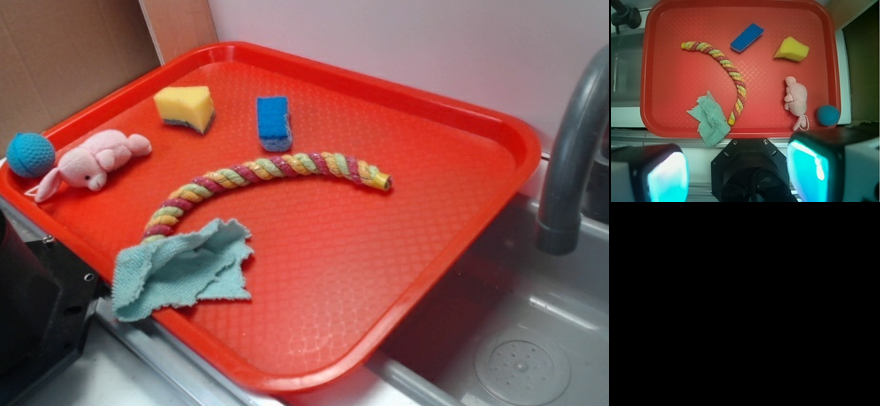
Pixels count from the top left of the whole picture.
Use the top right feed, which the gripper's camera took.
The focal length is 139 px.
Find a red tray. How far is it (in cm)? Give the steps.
Pixel: (666, 122)
Opposite edges: (641, 69), (837, 69)
Size in pixels = 837 - 641 = 196 px
Physical size: about 41.0 cm
Depth = focal length * physical size / size in pixels = 139 * 41.0 / 196 = 29.1 cm
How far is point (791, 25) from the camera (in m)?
0.297
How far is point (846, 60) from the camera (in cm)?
29.8
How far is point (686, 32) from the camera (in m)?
0.290
